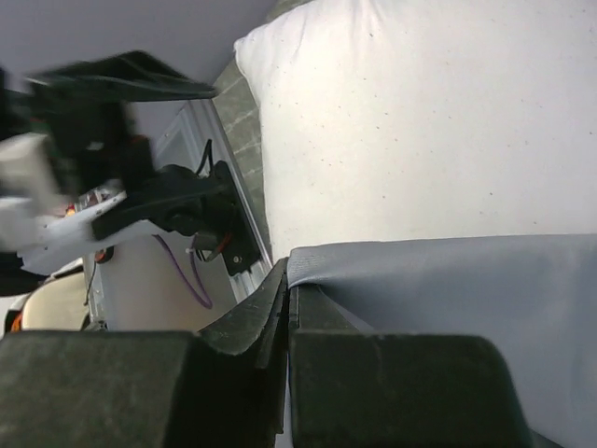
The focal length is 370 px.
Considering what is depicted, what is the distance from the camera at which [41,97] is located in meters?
0.250

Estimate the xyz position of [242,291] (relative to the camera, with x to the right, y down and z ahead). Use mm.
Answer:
(-100, 109, 573)

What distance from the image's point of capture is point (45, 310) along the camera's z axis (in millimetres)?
1261

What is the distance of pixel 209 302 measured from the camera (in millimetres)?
621

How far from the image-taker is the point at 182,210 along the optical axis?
498 mm

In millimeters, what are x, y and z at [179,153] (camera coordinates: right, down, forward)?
(-258, -140, 746)

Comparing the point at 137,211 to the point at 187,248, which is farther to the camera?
the point at 187,248

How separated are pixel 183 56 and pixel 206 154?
0.178m

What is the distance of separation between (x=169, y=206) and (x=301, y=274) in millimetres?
263

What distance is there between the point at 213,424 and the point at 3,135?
14.23 inches

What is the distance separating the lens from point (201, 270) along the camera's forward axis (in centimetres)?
64.8

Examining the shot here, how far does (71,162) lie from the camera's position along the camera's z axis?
284 mm

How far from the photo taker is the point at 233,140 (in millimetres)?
645

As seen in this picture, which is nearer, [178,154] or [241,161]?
[241,161]

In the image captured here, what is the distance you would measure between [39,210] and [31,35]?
43.1 cm

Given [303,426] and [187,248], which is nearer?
[303,426]

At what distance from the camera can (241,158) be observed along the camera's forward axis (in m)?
0.625

